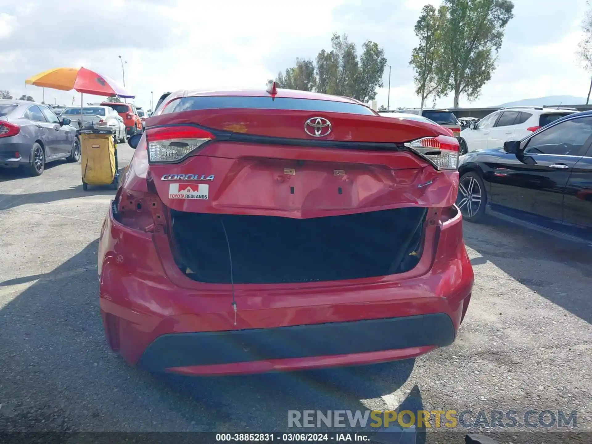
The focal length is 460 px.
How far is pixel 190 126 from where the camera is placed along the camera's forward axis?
1950 mm

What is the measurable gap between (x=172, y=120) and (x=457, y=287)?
1.56 metres

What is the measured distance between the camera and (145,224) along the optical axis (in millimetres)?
2131

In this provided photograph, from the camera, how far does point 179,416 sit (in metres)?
2.25

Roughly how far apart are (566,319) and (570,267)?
58.5 inches

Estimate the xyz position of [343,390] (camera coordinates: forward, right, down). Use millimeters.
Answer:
(2510, 260, 915)

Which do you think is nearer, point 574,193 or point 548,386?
point 548,386

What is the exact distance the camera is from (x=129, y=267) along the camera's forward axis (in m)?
2.06

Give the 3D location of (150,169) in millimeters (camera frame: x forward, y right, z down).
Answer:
(1989, -625, -225)

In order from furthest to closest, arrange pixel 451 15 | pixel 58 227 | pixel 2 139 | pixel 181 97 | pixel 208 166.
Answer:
pixel 451 15
pixel 2 139
pixel 58 227
pixel 181 97
pixel 208 166

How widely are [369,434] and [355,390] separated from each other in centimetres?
35

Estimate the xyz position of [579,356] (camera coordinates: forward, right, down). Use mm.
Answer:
(2904, 1779, 845)

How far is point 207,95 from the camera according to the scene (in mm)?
3328

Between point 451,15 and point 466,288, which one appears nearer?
point 466,288

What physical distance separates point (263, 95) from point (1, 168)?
31.0 feet

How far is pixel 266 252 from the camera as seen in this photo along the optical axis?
2385 millimetres

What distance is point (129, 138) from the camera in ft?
13.3

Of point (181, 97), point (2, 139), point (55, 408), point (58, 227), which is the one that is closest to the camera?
point (55, 408)

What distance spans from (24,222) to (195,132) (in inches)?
194

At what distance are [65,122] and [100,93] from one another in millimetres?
1838

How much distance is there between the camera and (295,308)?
1.99m

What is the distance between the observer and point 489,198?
6062mm
